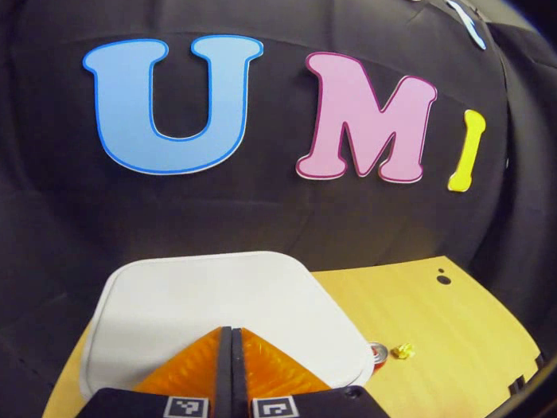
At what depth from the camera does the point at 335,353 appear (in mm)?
147

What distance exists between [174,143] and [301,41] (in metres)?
0.338

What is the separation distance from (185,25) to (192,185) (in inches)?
14.51

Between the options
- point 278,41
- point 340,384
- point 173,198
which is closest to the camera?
point 340,384

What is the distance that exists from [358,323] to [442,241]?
0.500 m

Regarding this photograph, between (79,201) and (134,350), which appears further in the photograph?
(79,201)

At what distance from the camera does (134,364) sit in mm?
118

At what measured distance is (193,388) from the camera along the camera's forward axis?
7.5 cm

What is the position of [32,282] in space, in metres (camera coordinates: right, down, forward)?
(-0.674, 0.234, 0.431)

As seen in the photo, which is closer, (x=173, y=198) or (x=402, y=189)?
(x=173, y=198)

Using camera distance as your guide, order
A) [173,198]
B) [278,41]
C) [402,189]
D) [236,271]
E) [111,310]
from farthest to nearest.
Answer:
[402,189] → [173,198] → [278,41] → [236,271] → [111,310]

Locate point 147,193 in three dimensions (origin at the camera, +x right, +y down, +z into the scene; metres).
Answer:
(-0.266, -0.037, 0.471)

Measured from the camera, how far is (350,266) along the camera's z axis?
0.732 meters

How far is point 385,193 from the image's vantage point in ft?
2.000

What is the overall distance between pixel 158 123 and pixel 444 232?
35.76 inches

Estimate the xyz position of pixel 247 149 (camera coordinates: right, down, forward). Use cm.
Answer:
(-5.8, -13.1, 47.6)

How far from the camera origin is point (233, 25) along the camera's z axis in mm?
347

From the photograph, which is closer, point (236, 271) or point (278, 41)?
point (236, 271)

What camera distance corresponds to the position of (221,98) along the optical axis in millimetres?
410

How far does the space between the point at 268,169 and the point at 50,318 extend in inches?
29.82

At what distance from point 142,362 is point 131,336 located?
0.101 ft

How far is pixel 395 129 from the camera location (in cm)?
52.3

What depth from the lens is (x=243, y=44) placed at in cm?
36.7
